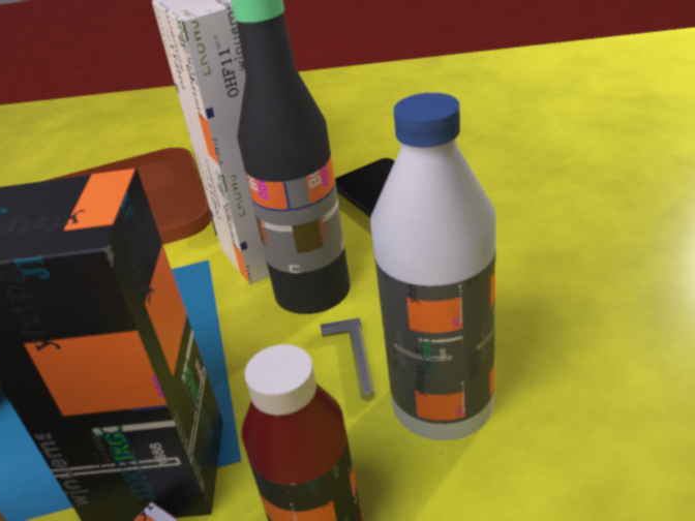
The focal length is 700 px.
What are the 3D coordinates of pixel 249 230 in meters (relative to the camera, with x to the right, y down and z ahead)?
(-0.074, -0.023, 0.528)

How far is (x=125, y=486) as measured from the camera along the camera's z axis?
1.217 ft

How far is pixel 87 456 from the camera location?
13.96 inches

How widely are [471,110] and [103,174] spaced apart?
0.505m

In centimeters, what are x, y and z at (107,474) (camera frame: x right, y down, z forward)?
(-12.8, 11.4, 36.4)

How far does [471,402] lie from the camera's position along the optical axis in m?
0.399

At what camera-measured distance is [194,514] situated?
0.388 meters

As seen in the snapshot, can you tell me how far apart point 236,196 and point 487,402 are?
229mm

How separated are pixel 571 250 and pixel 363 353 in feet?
0.623

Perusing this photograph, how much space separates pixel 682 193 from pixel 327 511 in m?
0.417

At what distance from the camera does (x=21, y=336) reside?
303mm

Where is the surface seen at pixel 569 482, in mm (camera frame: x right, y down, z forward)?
(120, 120, 384)

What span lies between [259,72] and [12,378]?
8.76 inches

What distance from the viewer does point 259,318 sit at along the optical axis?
521 millimetres

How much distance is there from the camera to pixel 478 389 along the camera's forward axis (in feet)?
1.301

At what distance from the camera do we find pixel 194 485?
372mm

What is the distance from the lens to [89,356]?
31.2cm

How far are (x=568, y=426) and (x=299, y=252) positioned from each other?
0.204 meters
